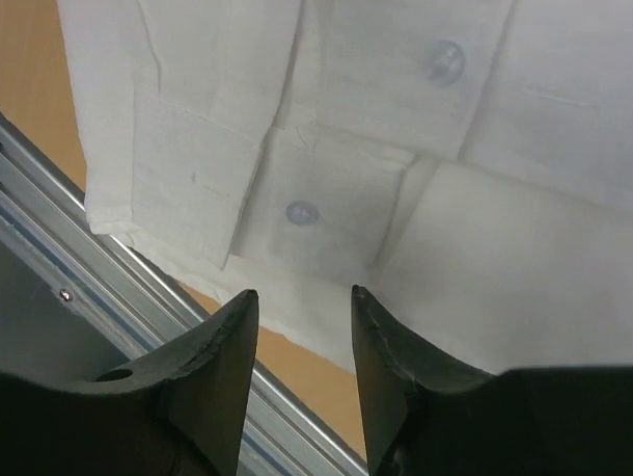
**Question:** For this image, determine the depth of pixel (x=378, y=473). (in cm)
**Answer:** 8.2

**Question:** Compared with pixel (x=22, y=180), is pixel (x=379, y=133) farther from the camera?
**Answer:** no

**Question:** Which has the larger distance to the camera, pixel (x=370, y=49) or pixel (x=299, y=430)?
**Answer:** pixel (x=299, y=430)

